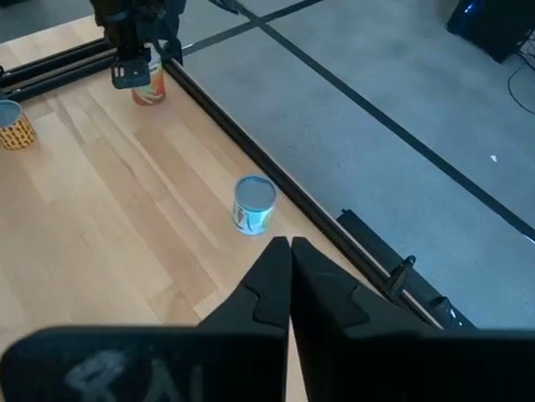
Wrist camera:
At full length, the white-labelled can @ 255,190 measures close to 9.8 cm.
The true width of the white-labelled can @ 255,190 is 5.8 cm.
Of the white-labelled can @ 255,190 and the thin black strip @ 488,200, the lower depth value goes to the white-labelled can.
